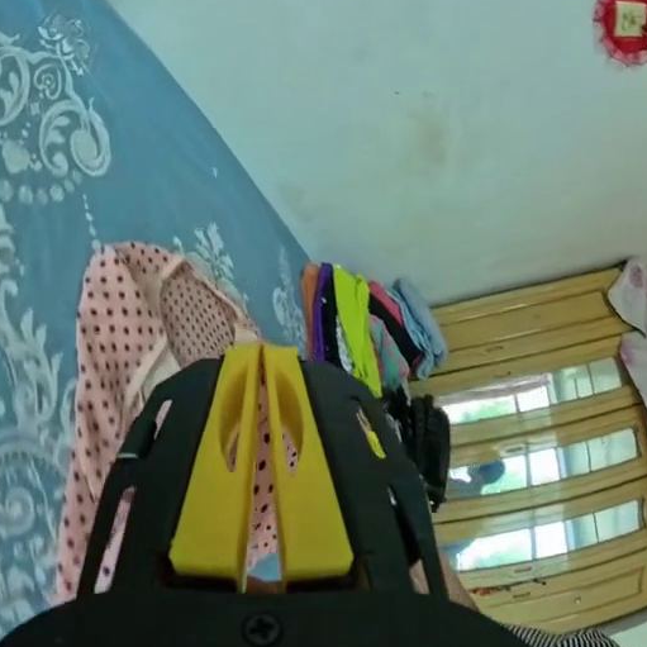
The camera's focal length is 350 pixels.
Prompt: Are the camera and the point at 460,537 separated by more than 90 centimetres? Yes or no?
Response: Yes.

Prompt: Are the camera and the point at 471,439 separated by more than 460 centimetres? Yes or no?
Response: No.

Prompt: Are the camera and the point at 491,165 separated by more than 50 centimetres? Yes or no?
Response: Yes.

